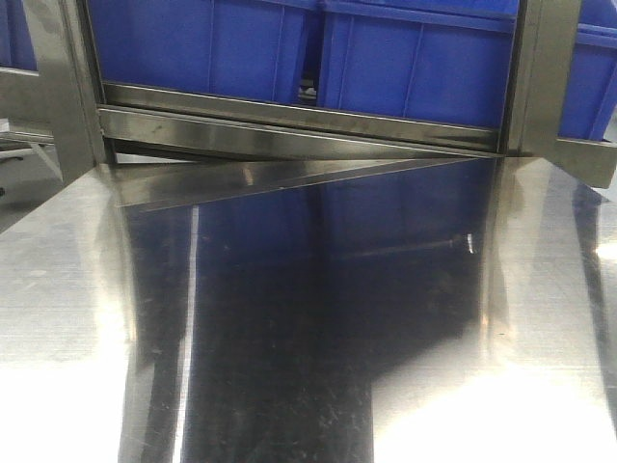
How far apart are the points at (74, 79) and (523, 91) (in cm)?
59.8
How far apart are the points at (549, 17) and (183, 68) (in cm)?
51.1
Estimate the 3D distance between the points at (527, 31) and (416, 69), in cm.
15.4
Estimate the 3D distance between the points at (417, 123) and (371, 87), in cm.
8.9
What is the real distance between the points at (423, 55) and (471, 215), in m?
0.27
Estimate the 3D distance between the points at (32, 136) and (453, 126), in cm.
65.0
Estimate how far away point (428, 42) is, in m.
0.69
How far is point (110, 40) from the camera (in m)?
0.70
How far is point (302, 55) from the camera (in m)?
0.74
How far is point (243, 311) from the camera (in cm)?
33.2
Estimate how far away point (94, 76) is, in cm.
66.1
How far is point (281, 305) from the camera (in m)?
0.34
